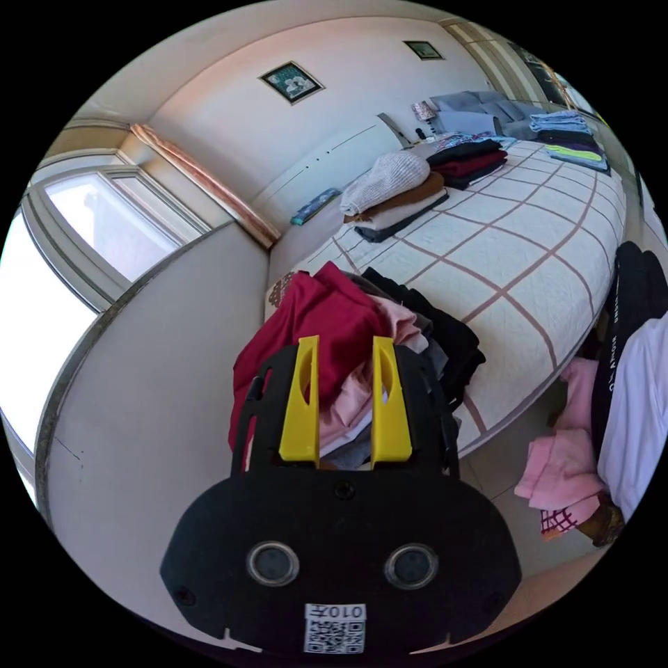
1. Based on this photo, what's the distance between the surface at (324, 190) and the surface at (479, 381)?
233 cm
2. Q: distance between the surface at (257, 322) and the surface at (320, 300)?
72 cm
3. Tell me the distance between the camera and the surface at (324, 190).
179 cm
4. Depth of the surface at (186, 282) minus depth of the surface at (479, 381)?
41 cm
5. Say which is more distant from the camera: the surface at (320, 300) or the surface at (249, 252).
the surface at (249, 252)
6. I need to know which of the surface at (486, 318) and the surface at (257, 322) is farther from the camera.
the surface at (257, 322)
